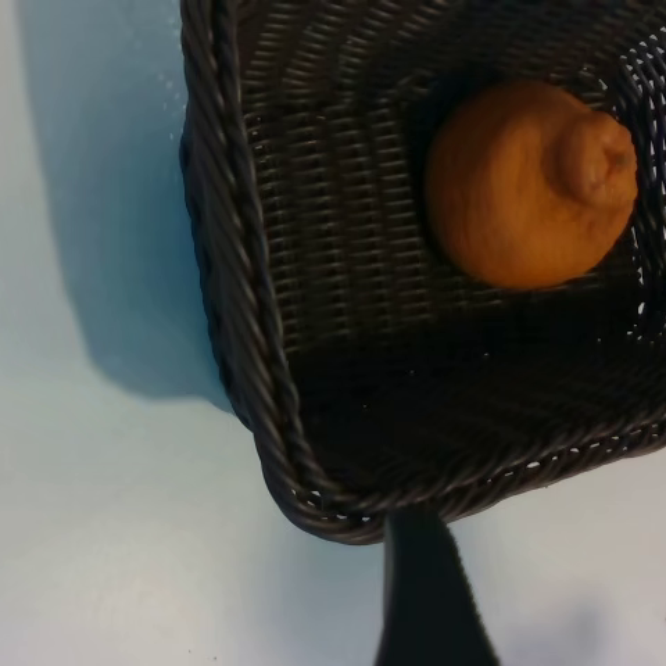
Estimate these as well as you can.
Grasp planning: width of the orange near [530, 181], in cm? 5.7 cm
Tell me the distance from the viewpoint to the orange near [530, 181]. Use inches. 7.4 in
